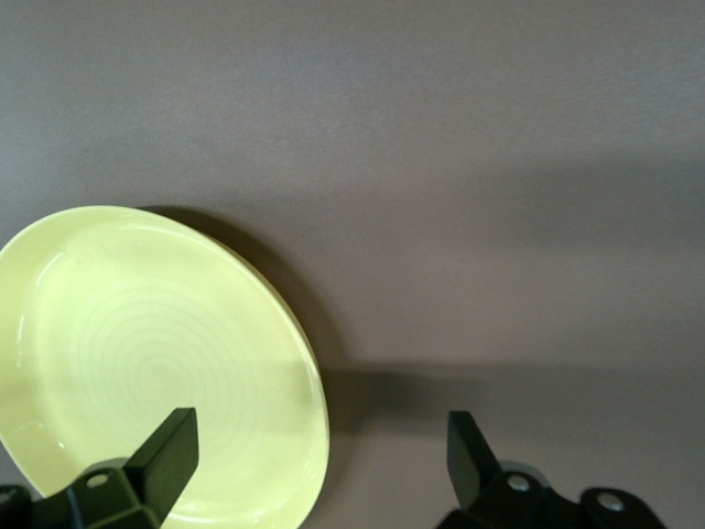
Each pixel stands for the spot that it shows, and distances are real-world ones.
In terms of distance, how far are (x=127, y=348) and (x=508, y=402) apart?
0.579ft

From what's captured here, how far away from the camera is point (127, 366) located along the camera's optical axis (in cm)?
20.8

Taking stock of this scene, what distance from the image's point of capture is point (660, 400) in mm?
158

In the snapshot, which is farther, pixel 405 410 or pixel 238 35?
pixel 405 410

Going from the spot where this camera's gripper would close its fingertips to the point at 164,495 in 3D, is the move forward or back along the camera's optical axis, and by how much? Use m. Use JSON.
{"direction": "back", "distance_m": 0.040}

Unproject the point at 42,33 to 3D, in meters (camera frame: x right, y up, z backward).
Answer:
(-0.133, 0.099, -0.180)

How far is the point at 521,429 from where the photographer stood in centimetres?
17.4

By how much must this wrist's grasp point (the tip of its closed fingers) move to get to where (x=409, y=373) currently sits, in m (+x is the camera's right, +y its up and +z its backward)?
(0.033, 0.015, -0.015)

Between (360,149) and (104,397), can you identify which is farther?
(104,397)

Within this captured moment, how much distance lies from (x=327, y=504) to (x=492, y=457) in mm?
121

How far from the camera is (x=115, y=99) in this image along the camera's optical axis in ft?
0.588

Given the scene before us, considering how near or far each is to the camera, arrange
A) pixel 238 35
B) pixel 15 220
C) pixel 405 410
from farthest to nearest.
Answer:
1. pixel 15 220
2. pixel 405 410
3. pixel 238 35

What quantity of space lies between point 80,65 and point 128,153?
0.134 ft

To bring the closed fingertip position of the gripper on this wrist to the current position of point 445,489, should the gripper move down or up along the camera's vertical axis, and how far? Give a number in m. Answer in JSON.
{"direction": "down", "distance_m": 0.040}

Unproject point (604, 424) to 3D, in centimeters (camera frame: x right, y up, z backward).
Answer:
(9.7, -6.2, -16.5)

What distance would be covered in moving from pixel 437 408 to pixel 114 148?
17.9 cm

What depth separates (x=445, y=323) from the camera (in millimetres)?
170

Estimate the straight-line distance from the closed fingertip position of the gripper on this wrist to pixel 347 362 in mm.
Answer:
28

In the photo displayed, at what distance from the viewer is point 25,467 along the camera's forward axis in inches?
8.76

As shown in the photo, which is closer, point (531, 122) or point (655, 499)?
point (531, 122)

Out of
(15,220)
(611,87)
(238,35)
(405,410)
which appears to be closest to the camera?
(611,87)

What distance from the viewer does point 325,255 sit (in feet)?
0.572

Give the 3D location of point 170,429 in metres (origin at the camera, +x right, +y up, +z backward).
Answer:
(-0.057, -0.051, -0.131)

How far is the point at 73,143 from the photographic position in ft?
0.620

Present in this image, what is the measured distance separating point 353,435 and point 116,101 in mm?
178

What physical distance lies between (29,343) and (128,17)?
0.541ft

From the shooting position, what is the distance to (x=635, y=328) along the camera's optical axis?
0.506ft
